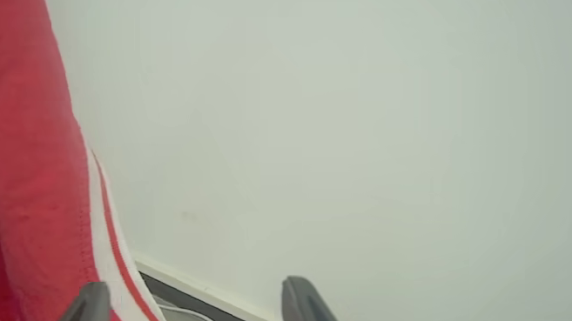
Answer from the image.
The camera is separated from the point at 283,258 by 720mm.
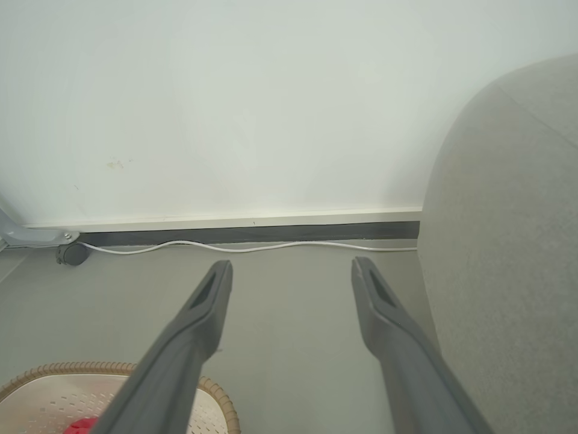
The camera is separated from the point at 562,371 by 129mm.
